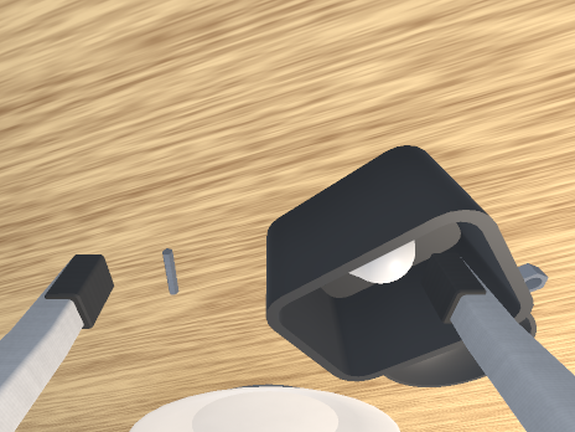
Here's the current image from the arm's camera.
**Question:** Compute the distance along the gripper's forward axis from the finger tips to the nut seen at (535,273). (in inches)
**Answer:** 2.0 in

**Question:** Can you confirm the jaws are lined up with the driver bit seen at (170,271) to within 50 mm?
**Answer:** no

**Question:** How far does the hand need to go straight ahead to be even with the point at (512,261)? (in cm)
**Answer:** 0.8 cm

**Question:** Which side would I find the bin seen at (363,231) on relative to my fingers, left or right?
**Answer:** right

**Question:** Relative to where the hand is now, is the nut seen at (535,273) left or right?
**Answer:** right

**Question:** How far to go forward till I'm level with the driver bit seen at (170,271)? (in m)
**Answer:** 0.057 m

